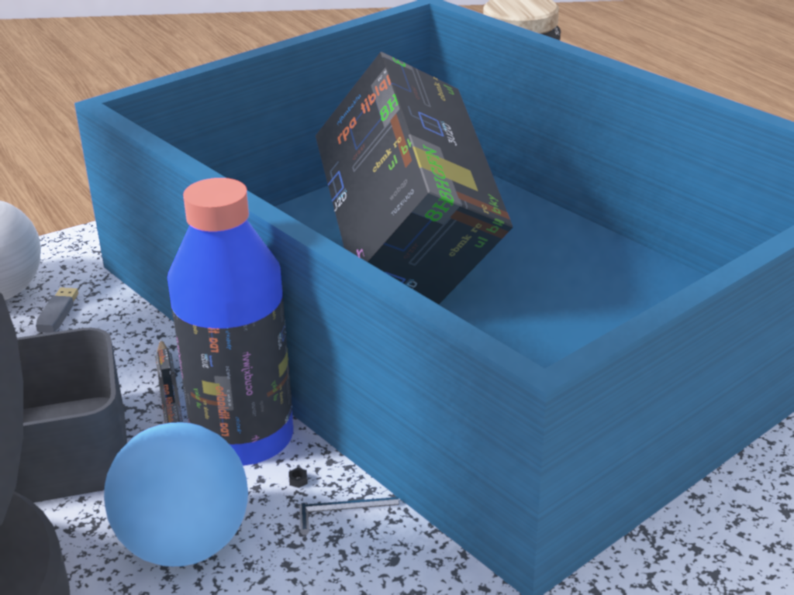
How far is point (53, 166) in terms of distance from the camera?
8.995ft

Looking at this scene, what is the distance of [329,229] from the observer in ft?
2.690

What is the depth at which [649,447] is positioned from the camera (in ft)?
1.785

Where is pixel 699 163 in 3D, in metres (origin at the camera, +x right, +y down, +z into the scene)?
(0.190, -0.084, 0.731)

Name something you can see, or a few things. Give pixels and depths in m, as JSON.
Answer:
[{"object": "bottle", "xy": [231, 325], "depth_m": 0.565}, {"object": "hex key", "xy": [340, 506], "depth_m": 0.582}]

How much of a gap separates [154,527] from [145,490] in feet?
0.055

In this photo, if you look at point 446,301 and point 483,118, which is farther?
point 483,118

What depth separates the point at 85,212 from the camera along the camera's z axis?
2547mm

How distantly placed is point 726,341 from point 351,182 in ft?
0.866

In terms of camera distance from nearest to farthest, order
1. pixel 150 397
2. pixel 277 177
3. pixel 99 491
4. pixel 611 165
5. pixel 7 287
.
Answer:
pixel 99 491 → pixel 150 397 → pixel 7 287 → pixel 611 165 → pixel 277 177

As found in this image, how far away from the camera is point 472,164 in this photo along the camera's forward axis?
70.3cm

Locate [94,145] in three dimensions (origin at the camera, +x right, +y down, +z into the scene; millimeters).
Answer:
(-189, -95, 723)

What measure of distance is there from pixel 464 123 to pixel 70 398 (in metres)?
0.293

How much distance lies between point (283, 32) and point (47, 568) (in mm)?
3124

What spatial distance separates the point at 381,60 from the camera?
2.386 ft

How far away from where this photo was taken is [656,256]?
782 millimetres

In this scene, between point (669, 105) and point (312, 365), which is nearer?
point (312, 365)

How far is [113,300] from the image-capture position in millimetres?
752
